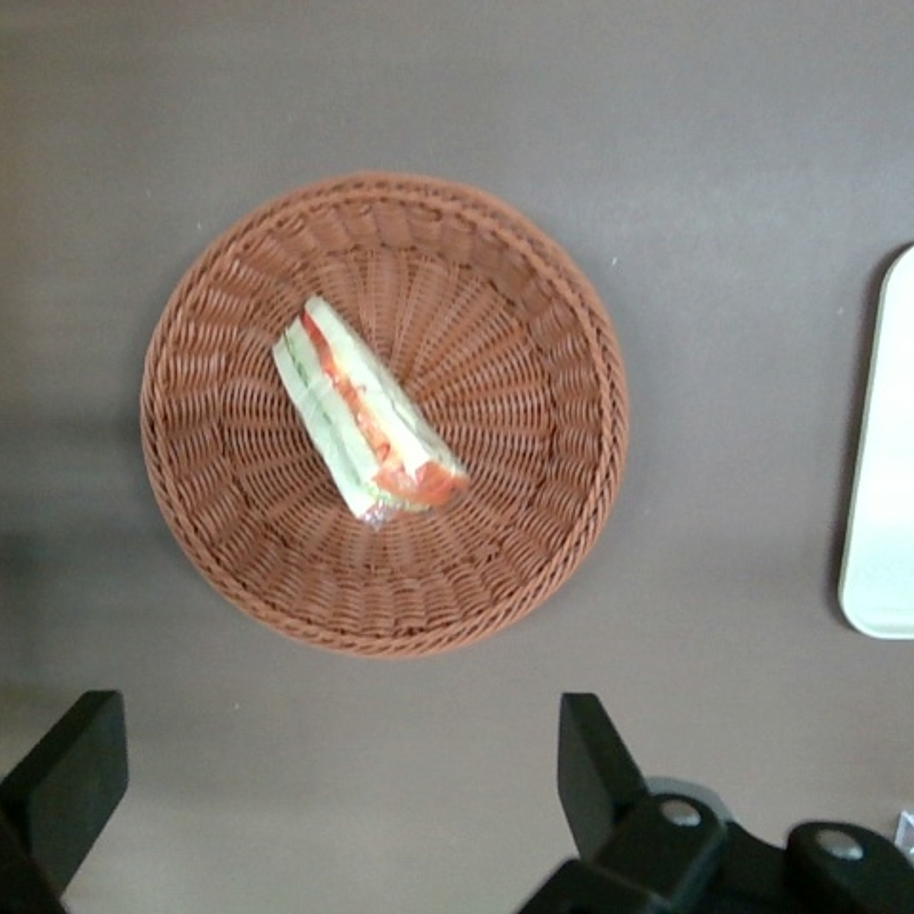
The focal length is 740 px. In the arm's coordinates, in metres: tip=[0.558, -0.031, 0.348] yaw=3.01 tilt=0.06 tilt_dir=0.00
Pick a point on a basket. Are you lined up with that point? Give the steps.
Basket: at (476, 309)
Going straight down, the gripper lands at: (401, 492)
Error right in the image ≈ 0.044 m
Error up in the image ≈ 0.098 m
Image right, in the arm's axes = (cos(yaw), sin(yaw)) = (cos(3.01), sin(3.01)) = (-0.991, 0.131)
Image up, in the arm's axes = (-sin(yaw), cos(yaw)) = (-0.131, -0.991)
Move = error right × image right + error up × image up = 0.044 × (-0.991, 0.131) + 0.098 × (-0.131, -0.991) = (-0.056, -0.091) m
Goal = tip + move = (0.558, -0.031) + (-0.056, -0.091) = (0.502, -0.122) m
Length of the move = √((-0.056)² + (-0.091)²) = 0.107 m
Lined up (within 0.02 m)? 0.107 ≥ 0.02, so no
